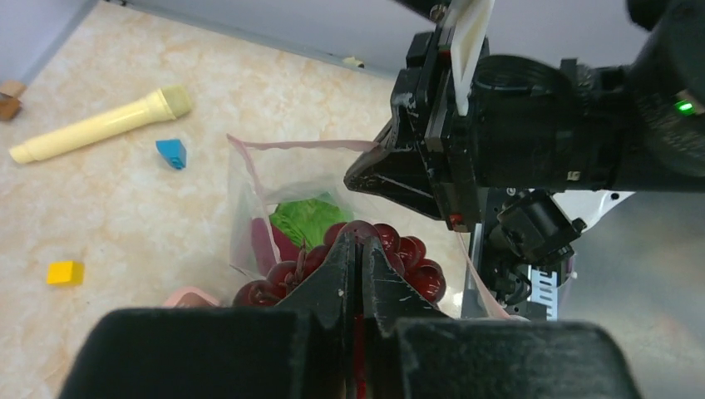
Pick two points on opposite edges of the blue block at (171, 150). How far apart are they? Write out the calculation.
Real size ~ 4.4 cm
Opposite edges: (165, 140), (183, 168)
Apparent size = sqrt((183 - 165)**2 + (168 - 140)**2) = 33 px
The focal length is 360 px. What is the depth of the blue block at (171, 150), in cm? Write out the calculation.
Depth = focal length * real size / apparent size = 360 * 4.4 / 33 = 48.0 cm
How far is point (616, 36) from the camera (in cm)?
52.9
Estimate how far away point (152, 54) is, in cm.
59.1
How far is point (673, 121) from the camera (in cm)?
12.4
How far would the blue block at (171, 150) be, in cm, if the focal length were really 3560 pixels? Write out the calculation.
Depth = focal length * real size / apparent size = 3560 * 4.4 / 33 = 474.7 cm
